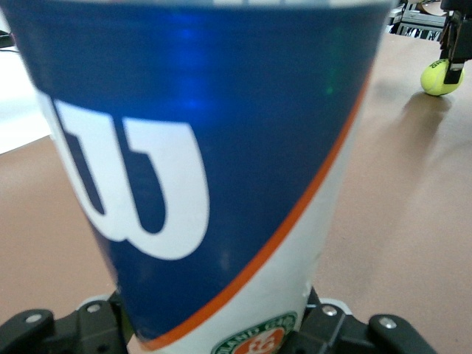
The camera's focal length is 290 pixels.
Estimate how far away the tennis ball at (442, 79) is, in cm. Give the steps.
Physical size ~ 6.3 cm
Edges: (426, 68), (455, 88)
Size in the image = sqrt((455 - 426)**2 + (88 - 68)**2) = 35 px
Depth = focal length * physical size / size in the image = 290 * 6.3 / 35 = 52.2 cm
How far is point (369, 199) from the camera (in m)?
0.310
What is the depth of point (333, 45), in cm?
5.2
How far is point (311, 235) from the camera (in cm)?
7.2
